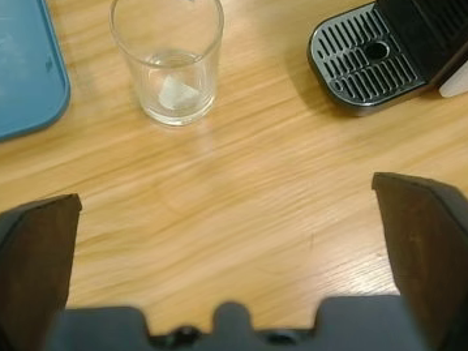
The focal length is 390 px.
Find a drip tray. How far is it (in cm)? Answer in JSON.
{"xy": [361, 63], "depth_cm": 31.2}
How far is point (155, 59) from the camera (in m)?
0.327
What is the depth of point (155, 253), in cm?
29.5
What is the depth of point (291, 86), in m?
0.331
